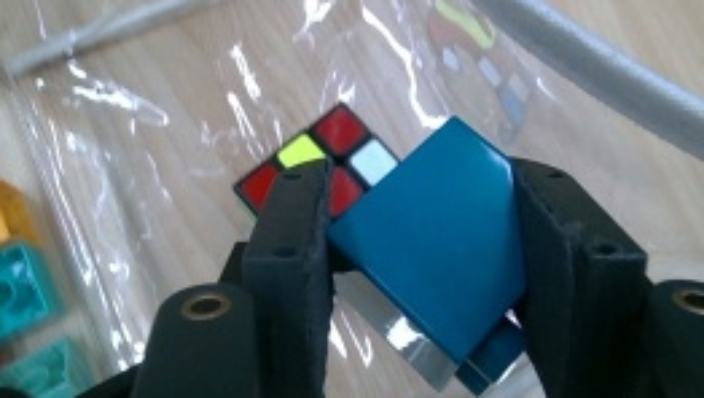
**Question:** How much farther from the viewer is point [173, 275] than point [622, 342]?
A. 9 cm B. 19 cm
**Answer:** B.

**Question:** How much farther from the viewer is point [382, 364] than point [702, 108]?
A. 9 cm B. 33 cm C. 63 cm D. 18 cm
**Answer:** D.

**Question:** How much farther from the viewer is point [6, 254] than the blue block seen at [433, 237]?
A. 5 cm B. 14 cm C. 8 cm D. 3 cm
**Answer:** B.

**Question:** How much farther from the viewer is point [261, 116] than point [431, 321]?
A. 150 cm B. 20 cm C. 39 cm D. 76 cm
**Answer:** B.

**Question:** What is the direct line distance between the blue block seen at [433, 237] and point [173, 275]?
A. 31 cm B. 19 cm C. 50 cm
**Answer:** B.

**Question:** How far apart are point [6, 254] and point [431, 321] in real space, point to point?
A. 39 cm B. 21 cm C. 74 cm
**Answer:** B.

